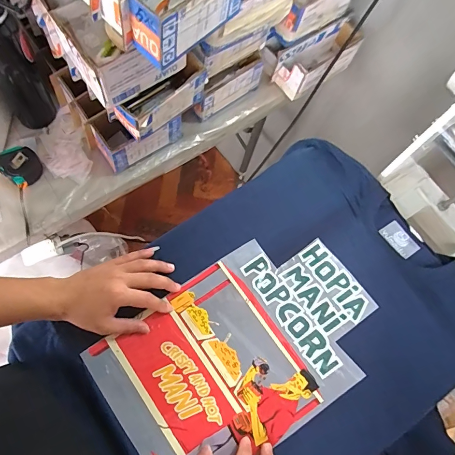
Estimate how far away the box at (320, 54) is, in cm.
73.6
